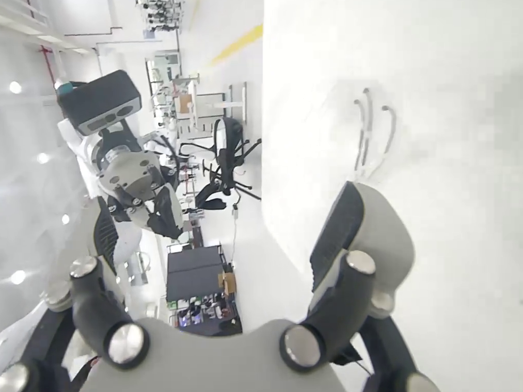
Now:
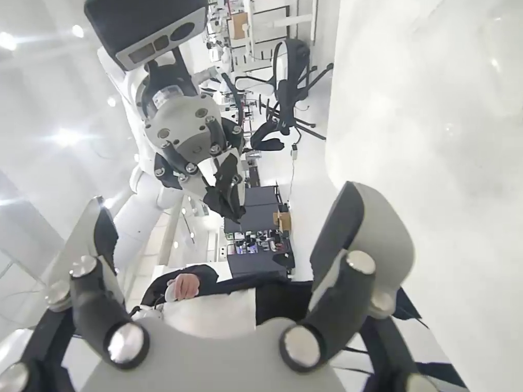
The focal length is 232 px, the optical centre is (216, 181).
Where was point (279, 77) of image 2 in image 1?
[219, 146]
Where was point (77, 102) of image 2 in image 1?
[0, 156]
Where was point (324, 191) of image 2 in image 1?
[264, 248]
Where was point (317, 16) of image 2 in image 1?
[246, 104]
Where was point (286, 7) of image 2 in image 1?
[223, 94]
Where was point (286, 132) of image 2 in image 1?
[227, 193]
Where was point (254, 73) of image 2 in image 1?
[197, 141]
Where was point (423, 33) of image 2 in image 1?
[310, 132]
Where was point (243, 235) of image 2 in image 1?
[187, 303]
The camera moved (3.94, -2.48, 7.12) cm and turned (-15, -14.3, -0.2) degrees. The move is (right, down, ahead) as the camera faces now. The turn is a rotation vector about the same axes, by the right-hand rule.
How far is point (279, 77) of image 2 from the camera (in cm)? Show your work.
Same point in image 1: (219, 146)
Lens distortion: small
Corrected for the turn = (219, 146) rotated by (15, 14.3, 0.2) degrees = (282, 77)
Parallax in x = 282 - 279 = 3 px, too small to triangulate
Estimated depth ~ 273.0 cm
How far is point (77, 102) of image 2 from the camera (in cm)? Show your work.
Same point in image 1: (0, 156)
Lens distortion: small
Corrected for the turn = (0, 156) rotated by (15, 14.3, 0.2) degrees = (81, 101)
Parallax in x = 81 - 77 = 4 px, too small to triangulate
Estimated depth ~ 492.7 cm
